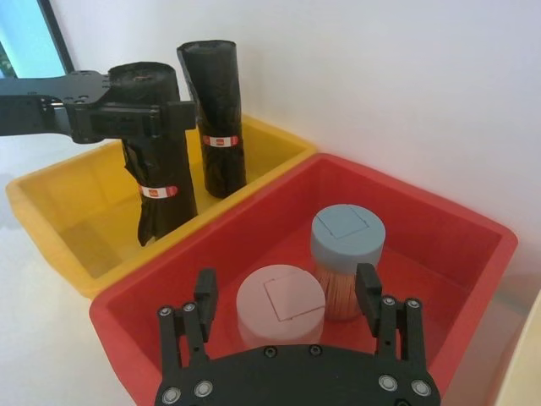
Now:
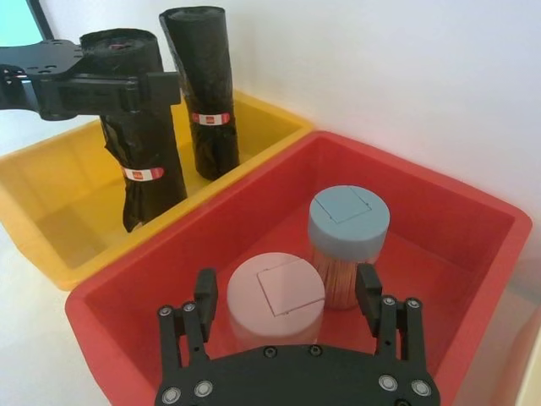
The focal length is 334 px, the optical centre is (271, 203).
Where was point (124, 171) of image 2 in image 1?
[141, 189]
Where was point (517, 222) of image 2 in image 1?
[504, 240]
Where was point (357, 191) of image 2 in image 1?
[356, 210]
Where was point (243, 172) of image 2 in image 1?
[250, 192]
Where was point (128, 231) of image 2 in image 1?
[142, 245]
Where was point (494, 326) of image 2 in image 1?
[486, 338]
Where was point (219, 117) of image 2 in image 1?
[228, 139]
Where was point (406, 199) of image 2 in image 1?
[402, 217]
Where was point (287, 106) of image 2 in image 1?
[292, 130]
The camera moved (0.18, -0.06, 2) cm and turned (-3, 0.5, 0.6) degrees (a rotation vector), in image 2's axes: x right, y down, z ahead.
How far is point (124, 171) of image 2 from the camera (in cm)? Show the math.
In image 1: (141, 189)
Lens distortion: small
Without the rotation = (141, 189) rotated by (3, -0.5, -0.6) degrees = (137, 173)
Disparity in x = 137 - 124 = 13 px
Pixels from centre = 137 - 271 = -134 px
Depth = (focal length * move right - pixels from centre * move ahead) / disparity = (334 * 0.18 - (-134) * 2) / 13 = (60.12 - (-268)) / 13 = 328.12 / 13 = 25.2 cm
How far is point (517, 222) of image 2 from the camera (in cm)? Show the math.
In image 1: (504, 240)
Lens distortion: small
Without the rotation = (504, 240) rotated by (3, -0.5, -0.6) degrees = (499, 220)
Disparity in x = 499 - 517 = -18 px
Pixels from centre = 499 - 271 = 228 px
Depth = (focal length * move right - pixels from centre * move ahead) / disparity = (334 * 0.18 - 228 * 2) / (-18) = (60.12 - 456) / (-18) = -395.88 / (-18) = 22.0 cm
